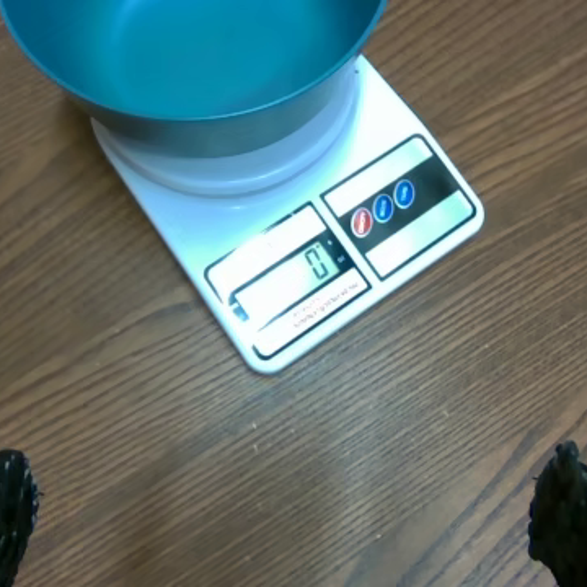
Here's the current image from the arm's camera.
**Question:** How far is the display at (308, 269) from my fingertips?
**Answer:** 18.1 cm

**Question:** How far is the white scale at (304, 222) from my fingertips?
**Answer:** 19.2 cm

